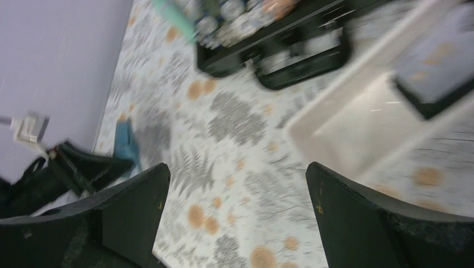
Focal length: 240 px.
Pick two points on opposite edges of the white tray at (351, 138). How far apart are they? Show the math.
Physical size ≈ 11.0 cm
Opposite edges: (362, 55), (433, 134)
Size in pixels = √((433 - 362)² + (134 - 55)²) = 106 px
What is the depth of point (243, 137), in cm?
38.8
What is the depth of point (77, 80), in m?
0.732
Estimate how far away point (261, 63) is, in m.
0.356
